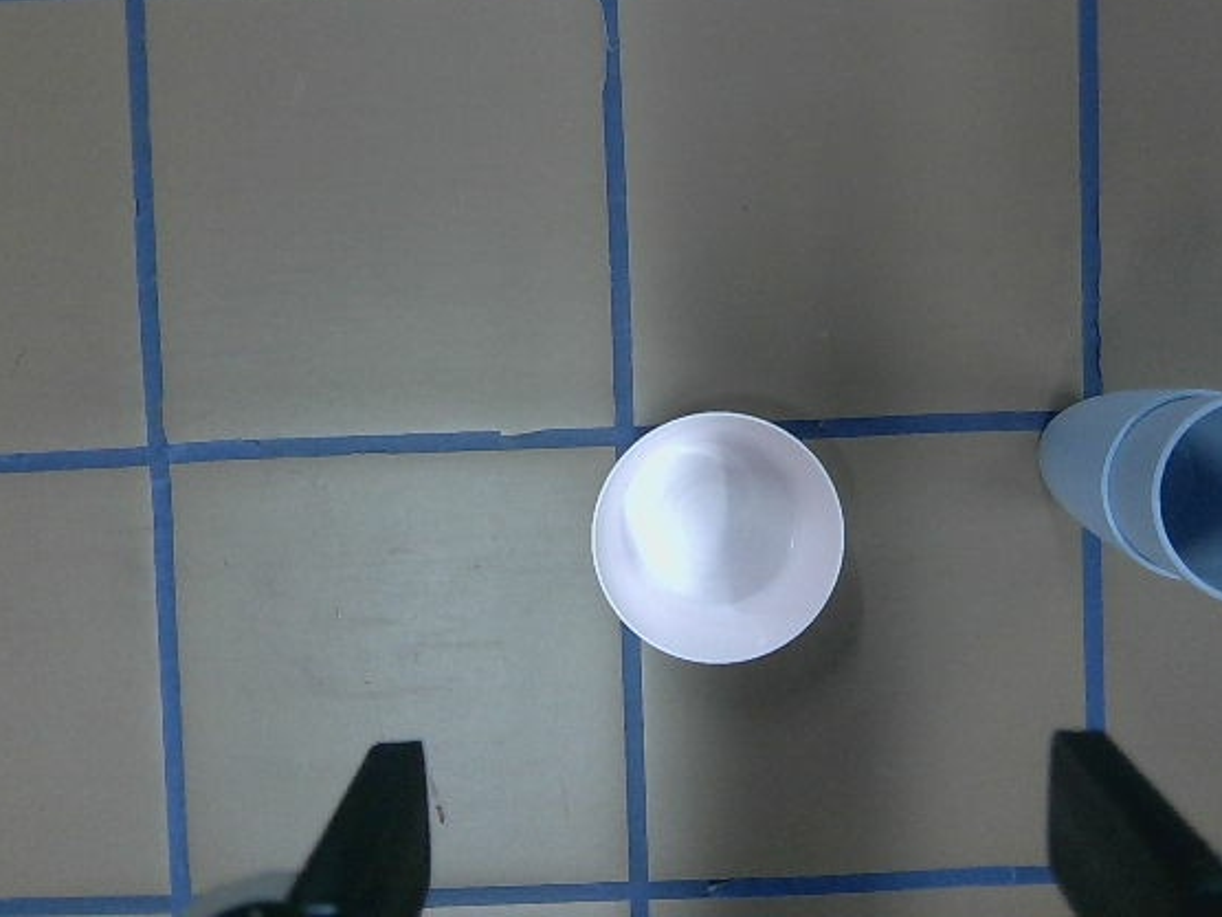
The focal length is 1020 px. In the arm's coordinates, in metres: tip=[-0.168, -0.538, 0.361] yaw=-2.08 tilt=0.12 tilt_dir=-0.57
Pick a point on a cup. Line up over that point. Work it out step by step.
Cup: at (1201, 482)
Where the gripper would land: (678, 511)
Offset right in the image ~ 0.243 m
Offset up in the image ~ 0.013 m
Image right, in the arm's axes = (cos(yaw), sin(yaw)) = (cos(-2.08), sin(-2.08)) = (-0.487, -0.873)
Image up, in the arm's axes = (-sin(yaw), cos(yaw)) = (0.873, -0.487)
Move = offset right * image right + offset up * image up = 0.243 * (-0.487, -0.873) + 0.013 * (0.873, -0.487) = (-0.107, -0.218) m
New position = tip + move = (-0.168, -0.538) + (-0.107, -0.218) = (-0.275, -0.756) m
Distance to move = sqrt((-0.107)**2 + (-0.218)**2) = 0.243 m
Lined up before moving (within 0.02 m)? 0.243 >= 0.02, so no
